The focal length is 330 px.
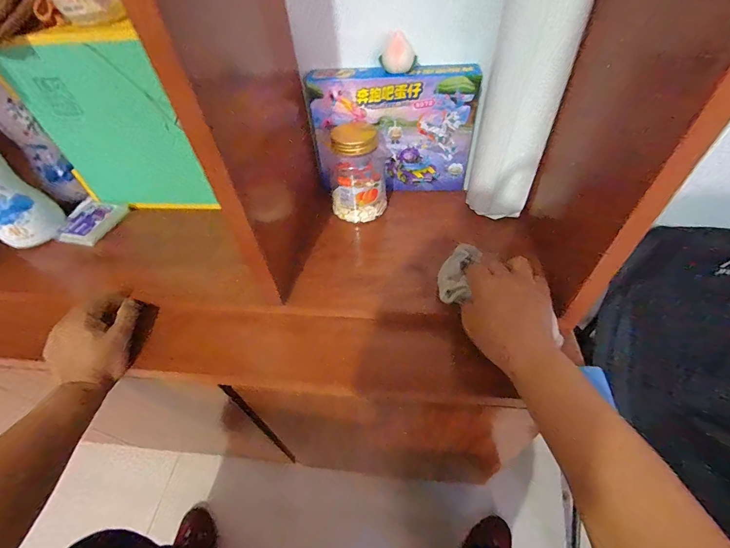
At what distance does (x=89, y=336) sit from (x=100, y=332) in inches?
0.49

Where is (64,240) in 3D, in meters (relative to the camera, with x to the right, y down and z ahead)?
(-0.464, -0.052, 0.505)

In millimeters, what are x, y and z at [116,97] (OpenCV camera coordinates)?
(-344, -244, 453)

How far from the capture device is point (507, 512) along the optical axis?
0.814 metres

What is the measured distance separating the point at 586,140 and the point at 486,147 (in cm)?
13.2

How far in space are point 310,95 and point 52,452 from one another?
0.496m

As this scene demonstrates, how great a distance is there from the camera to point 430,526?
3.019 ft

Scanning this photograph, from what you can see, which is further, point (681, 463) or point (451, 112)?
point (681, 463)

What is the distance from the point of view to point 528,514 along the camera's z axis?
2.390 ft

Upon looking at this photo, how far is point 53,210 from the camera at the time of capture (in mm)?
496

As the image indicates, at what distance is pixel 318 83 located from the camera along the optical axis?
0.439 meters

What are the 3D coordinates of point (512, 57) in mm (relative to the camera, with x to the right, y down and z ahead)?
(160, -234, 354)

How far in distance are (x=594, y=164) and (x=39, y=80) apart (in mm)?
712

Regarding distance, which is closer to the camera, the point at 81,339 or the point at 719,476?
the point at 81,339

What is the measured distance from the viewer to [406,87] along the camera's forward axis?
432mm

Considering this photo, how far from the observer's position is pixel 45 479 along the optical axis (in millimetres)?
306

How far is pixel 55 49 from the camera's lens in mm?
385

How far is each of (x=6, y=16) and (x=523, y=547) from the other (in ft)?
3.935

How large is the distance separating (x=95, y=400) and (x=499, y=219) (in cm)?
56.0

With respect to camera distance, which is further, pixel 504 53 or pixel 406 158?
pixel 406 158

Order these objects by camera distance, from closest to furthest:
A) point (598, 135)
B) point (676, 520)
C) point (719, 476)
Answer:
point (676, 520)
point (598, 135)
point (719, 476)

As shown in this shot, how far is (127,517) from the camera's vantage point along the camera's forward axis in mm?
773

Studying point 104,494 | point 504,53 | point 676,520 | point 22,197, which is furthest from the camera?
point 104,494
